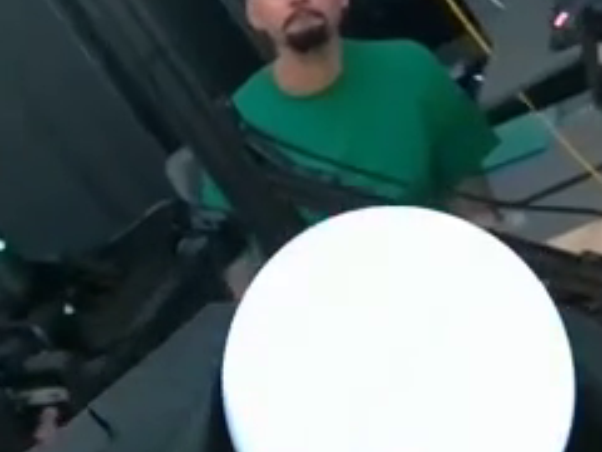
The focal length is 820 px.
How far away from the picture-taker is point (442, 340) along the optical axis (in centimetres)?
8.3

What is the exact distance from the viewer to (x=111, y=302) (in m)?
0.782

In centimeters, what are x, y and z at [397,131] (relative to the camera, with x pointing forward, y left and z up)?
(140.7, -16.9, 16.4)

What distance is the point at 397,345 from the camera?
0.271 feet

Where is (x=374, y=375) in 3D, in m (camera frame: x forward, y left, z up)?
(0.082, -0.007, -0.015)

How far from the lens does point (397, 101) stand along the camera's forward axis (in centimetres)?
142.5

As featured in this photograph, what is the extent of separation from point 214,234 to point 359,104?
22.23 inches

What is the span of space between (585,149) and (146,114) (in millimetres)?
1500

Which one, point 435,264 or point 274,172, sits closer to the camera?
point 435,264

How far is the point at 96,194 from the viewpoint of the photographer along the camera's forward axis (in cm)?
242.2

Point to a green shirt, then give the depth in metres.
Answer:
(372, 99), 1.433 metres

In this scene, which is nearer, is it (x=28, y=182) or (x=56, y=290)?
(x=56, y=290)

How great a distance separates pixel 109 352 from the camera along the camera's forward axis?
2.448 ft

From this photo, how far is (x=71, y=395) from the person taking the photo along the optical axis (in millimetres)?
659

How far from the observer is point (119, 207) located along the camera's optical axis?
244.3 cm

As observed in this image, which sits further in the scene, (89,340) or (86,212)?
(86,212)

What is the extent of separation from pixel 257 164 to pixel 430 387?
1.759 feet

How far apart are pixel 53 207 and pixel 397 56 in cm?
128.4
